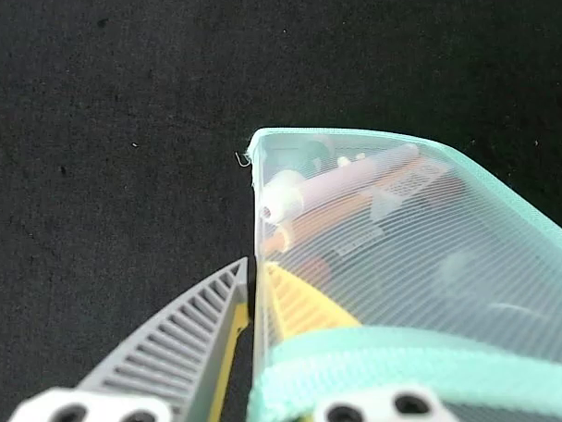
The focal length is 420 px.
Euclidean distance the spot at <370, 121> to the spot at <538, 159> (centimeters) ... 10
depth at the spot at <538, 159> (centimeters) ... 24
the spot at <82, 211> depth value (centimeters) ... 24
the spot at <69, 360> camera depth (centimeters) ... 26
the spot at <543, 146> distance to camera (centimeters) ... 24
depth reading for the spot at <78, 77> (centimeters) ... 23
